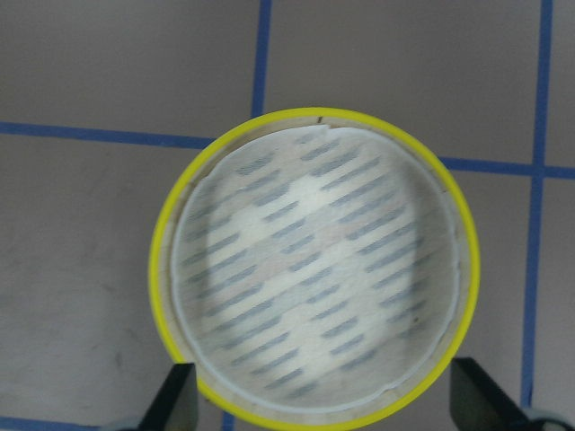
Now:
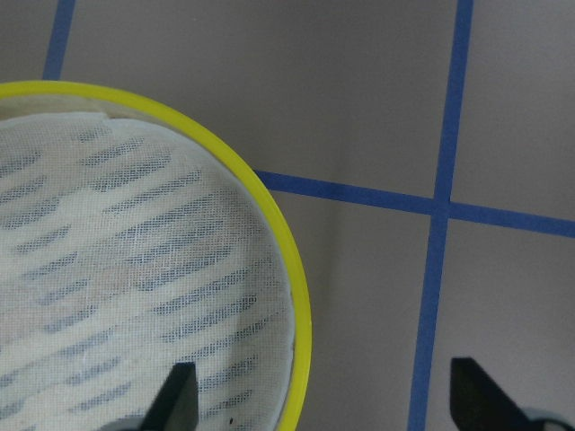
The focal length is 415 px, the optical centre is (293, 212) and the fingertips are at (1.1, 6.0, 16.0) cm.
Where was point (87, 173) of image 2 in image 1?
[307, 165]
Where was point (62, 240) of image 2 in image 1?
[295, 210]
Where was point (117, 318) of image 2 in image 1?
[336, 258]
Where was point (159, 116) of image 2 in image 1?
[366, 123]
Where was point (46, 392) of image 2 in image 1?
[295, 309]
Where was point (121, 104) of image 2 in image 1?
[343, 118]
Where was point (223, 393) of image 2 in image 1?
[409, 302]
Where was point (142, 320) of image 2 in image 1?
[353, 258]
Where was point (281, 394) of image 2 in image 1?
[453, 298]
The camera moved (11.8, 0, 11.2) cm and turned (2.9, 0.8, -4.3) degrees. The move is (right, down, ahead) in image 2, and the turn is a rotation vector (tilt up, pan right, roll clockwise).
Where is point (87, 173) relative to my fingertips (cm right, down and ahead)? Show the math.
In image 1: (307, 165)
Lens distortion: small
Corrected for the turn = (307, 165) rotated by (-2.9, -0.8, 4.3) degrees = (304, 187)
Parallax in x = 304 - 87 = 217 px
Pixels from centre = 304 - 293 = 11 px
Depth = (focal length · move right - pixels from centre · move ahead) / parallax = (415 · 11.8 - 11 · 11.2) / 217 = (4897 - 123.2) / 217 = 4773.8 / 217 = 22.0 cm
Right of the camera = (x - centre x) · depth / focal length = (87 - 293) · 22.0 / 415 = -10.9 cm
Down from the camera = (y - centre y) · depth / focal length = (173 - 212) · 22.0 / 415 = -2.1 cm
Offset = (right, down, depth) - fingertips = (-10.9, -2.1, 22.0) - (1.1, 6.0, 16.0) = (-12.0, -8.1, 6.0) cm
Between the fingers? no
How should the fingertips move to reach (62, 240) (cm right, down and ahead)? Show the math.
In image 1: (295, 210)
Lens distortion: small
Corrected for the turn = (295, 210) rotated by (-2.9, -0.8, 4.3) degrees = (289, 231)
Parallax in x = 289 - 62 = 227 px
Pixels from centre = 289 - 293 = -4 px
Depth = (focal length · move right - pixels from centre · move ahead) / parallax = (415 · 11.8 - (-4) · 11.2) / 227 = (4897 - (-44.8)) / 227 = 4941.8 / 227 = 21.8 cm
Right of the camera = (x - centre x) · depth / focal length = (62 - 293) · 21.8 / 415 = -12.1 cm
Down from the camera = (y - centre y) · depth / focal length = (240 - 212) · 21.8 / 415 = 1.5 cm
Offset = (right, down, depth) - fingertips = (-12.1, 1.5, 21.8) - (1.1, 6.0, 16.0) = (-13.2, -4.5, 5.8) cm
Between the fingers? no
